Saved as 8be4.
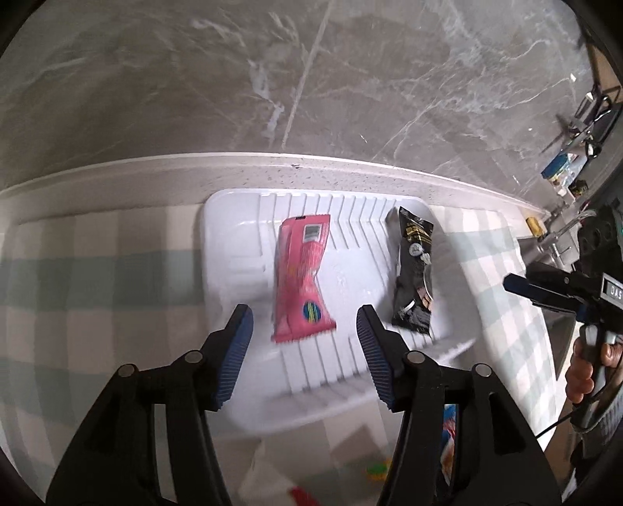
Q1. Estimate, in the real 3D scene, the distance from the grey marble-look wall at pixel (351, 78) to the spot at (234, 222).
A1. approx 146 millimetres

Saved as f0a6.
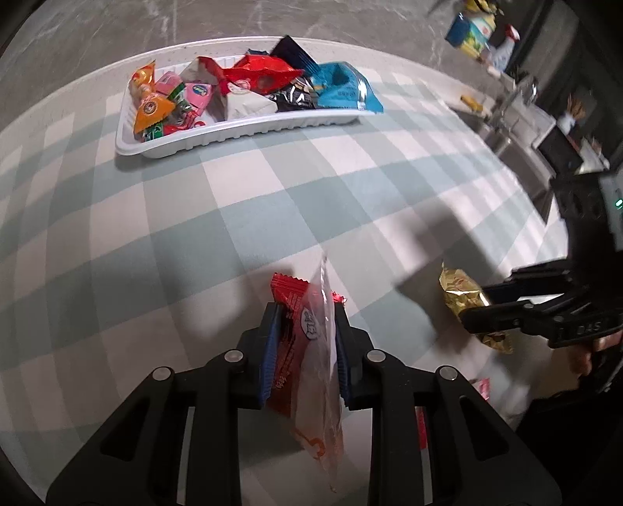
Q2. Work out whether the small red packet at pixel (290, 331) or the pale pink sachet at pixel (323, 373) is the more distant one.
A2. The small red packet is further away.

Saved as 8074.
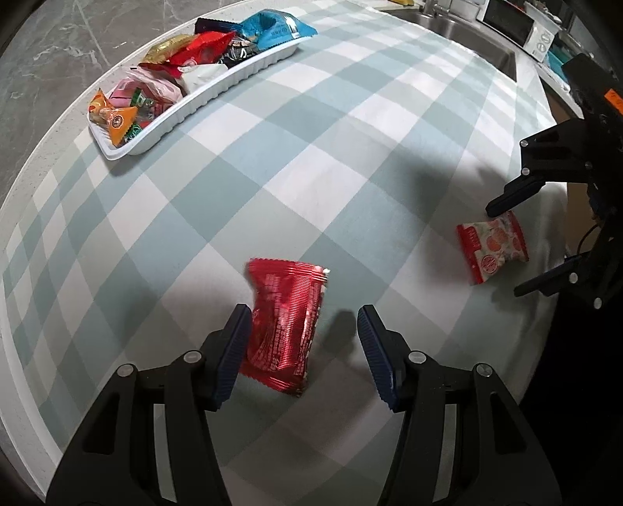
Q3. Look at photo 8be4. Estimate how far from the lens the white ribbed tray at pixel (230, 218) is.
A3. Looks like 193 millimetres.

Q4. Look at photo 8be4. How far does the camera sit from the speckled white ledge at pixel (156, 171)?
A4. Roughly 150 millimetres from the viewpoint.

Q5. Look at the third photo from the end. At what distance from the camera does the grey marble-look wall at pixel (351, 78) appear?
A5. Estimated at 129 millimetres.

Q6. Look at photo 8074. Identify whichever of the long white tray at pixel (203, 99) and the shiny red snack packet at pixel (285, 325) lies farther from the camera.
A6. That's the long white tray.

